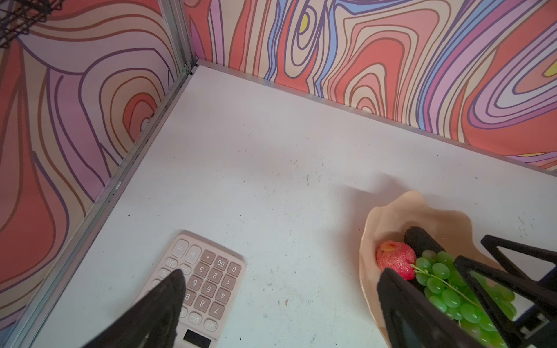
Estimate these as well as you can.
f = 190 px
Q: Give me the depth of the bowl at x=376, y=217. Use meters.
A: 0.329 meters.
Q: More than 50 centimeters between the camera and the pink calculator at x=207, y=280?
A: No.
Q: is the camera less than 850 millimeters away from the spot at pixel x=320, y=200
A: Yes.
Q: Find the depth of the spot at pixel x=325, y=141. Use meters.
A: 0.447 meters.
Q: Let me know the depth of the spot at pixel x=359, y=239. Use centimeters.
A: 36.3 centimeters.
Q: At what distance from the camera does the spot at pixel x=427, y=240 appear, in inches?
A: 12.7 inches.
